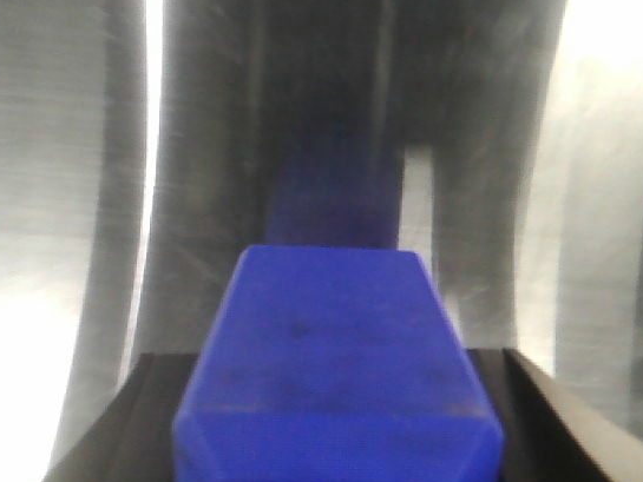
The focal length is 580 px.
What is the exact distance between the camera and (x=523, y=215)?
0.160 meters

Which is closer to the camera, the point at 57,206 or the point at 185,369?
the point at 185,369

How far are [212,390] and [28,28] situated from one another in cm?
12.2

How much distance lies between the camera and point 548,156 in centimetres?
15.5

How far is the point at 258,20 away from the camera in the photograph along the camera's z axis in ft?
0.487

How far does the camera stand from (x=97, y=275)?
0.552 ft

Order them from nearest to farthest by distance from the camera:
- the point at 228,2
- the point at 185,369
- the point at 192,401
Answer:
the point at 192,401, the point at 185,369, the point at 228,2

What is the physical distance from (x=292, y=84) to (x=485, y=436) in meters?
0.109

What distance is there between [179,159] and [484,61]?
0.084m

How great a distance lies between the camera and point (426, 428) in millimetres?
69

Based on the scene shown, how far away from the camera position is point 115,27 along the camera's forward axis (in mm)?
150

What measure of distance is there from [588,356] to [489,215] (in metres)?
0.051

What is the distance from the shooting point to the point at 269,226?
0.163 meters

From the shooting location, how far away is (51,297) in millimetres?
171

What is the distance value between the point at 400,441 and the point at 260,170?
0.340ft

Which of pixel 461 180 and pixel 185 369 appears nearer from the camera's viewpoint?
pixel 185 369

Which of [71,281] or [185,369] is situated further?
[71,281]

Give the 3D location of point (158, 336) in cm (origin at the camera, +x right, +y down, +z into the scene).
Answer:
(-4.7, 2.8, 17.3)

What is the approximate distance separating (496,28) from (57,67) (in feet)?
0.368

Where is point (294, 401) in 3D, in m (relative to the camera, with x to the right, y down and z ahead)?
(-0.003, 0.019, 0.071)

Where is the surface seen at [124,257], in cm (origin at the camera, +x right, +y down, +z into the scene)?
(-5.5, 0.5, 16.7)

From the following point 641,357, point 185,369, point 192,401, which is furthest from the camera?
point 641,357

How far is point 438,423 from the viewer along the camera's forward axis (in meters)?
0.069
